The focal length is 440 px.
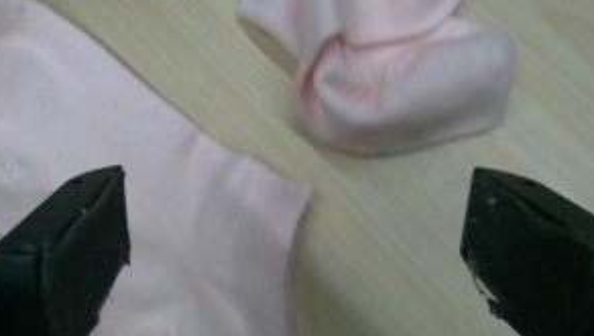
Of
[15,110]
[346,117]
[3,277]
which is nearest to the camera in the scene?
[3,277]

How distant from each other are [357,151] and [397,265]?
4.1cm

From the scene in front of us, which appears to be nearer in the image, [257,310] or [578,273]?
[578,273]

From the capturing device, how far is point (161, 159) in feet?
0.527

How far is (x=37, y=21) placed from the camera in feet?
0.585

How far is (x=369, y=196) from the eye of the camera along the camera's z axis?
157 mm

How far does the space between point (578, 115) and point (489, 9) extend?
2.00 inches

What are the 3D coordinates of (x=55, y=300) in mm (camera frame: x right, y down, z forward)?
(-35, 19, 61)

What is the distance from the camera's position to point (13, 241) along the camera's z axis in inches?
2.44

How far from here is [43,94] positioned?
0.554 ft

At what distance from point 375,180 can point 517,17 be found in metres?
0.085

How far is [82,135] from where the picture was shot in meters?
0.164

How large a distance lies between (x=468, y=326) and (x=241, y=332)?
0.238 ft

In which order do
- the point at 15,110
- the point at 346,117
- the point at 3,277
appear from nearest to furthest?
the point at 3,277
the point at 346,117
the point at 15,110

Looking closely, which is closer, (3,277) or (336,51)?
(3,277)

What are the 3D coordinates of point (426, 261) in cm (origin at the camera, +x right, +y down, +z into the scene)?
(4.2, 3.1, 15.1)

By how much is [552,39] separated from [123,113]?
164 mm

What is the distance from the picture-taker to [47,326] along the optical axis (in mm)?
59

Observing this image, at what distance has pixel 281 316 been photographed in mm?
146

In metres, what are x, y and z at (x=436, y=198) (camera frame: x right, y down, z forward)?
(0.047, 0.010, 0.156)

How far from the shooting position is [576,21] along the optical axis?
17.4 cm

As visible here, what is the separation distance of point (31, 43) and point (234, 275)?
13.0 cm

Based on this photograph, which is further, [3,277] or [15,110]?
[15,110]
